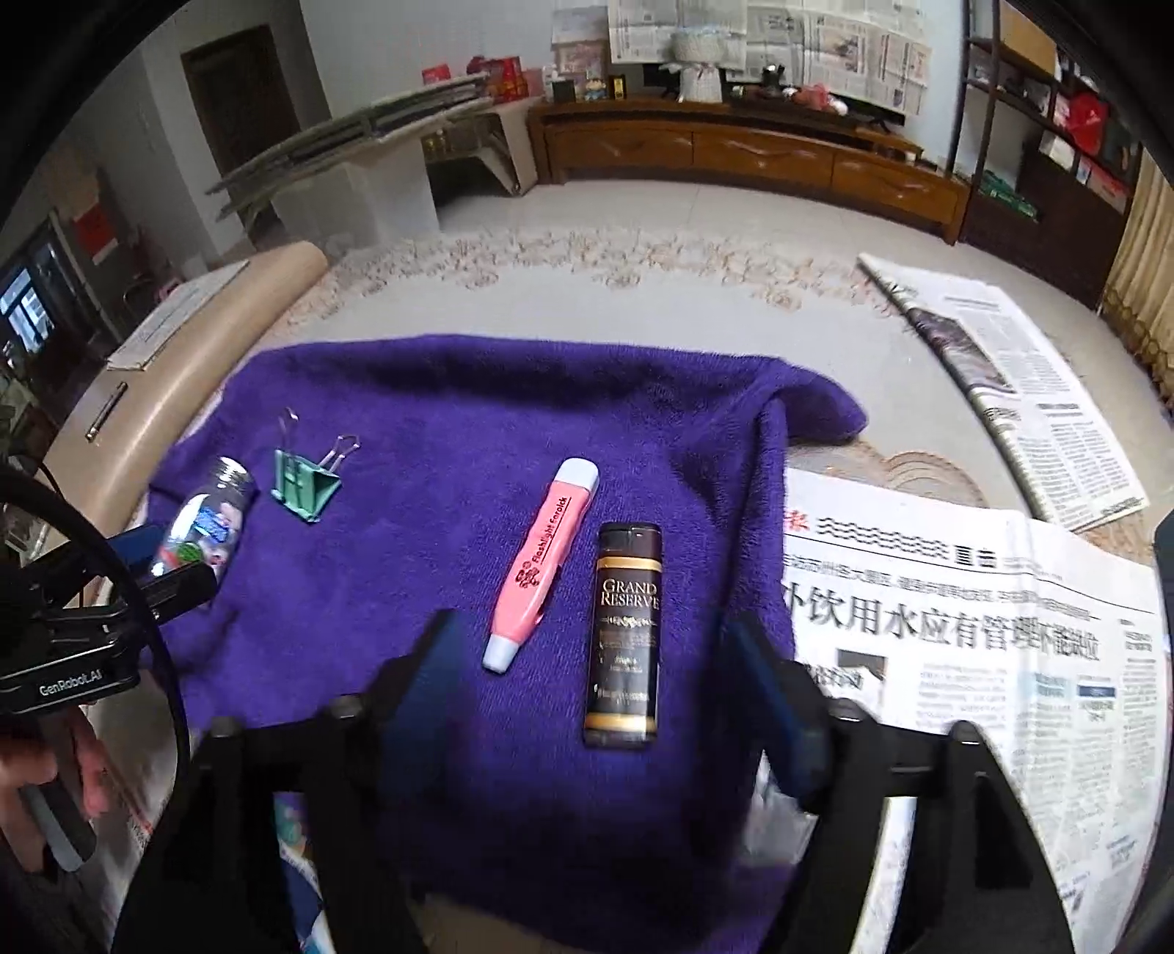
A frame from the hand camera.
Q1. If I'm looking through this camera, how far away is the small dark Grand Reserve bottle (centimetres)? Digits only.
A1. 14.2

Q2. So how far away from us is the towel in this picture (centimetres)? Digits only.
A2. 11.0

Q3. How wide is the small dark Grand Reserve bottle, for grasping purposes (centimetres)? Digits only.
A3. 2.2

